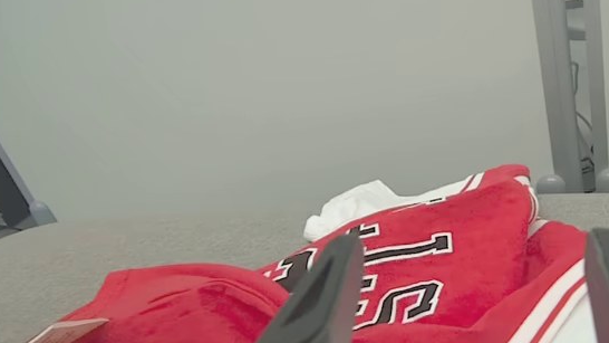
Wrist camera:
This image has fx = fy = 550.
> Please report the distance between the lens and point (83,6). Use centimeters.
about 80.4 centimeters
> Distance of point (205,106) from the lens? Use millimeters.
about 803 millimeters
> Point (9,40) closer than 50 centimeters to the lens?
nope
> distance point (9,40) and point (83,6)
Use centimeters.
about 15.0 centimeters
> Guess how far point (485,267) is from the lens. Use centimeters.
about 27.5 centimeters
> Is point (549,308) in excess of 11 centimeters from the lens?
yep
